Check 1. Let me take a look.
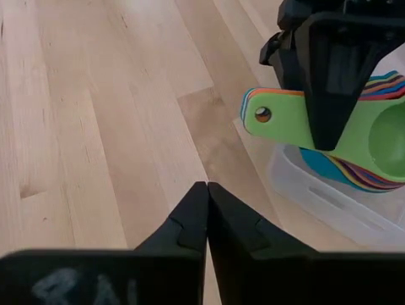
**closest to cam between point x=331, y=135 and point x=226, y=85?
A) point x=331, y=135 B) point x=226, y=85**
A) point x=331, y=135

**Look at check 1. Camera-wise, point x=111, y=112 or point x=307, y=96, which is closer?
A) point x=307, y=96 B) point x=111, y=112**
A) point x=307, y=96

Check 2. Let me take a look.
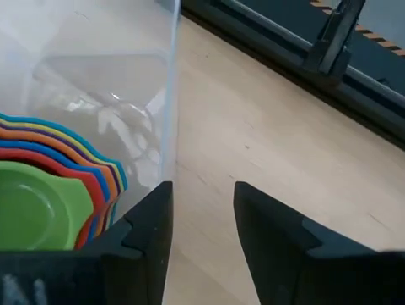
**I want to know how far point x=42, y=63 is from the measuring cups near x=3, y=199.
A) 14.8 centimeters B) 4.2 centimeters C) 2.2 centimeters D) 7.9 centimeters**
A) 14.8 centimeters

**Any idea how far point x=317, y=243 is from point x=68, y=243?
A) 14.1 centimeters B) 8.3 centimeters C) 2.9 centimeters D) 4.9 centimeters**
B) 8.3 centimeters

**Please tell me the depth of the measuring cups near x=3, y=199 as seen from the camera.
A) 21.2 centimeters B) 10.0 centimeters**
B) 10.0 centimeters

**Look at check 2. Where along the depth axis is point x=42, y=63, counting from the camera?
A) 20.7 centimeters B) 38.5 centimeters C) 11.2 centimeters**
A) 20.7 centimeters

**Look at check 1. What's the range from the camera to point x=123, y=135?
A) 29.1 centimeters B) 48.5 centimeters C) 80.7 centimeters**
A) 29.1 centimeters

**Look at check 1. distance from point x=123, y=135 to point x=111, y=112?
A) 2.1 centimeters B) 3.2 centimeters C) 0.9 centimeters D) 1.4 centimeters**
B) 3.2 centimeters

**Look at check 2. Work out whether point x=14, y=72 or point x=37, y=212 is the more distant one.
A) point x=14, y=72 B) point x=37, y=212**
A) point x=14, y=72

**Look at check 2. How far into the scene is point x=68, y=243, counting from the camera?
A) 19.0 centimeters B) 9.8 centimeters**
B) 9.8 centimeters

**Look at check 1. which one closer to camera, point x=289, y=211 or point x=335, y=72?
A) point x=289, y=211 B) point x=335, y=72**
B) point x=335, y=72

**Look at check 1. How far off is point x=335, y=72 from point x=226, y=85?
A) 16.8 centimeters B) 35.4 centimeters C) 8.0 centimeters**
A) 16.8 centimeters

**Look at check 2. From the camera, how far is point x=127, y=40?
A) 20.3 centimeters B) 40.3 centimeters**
A) 20.3 centimeters

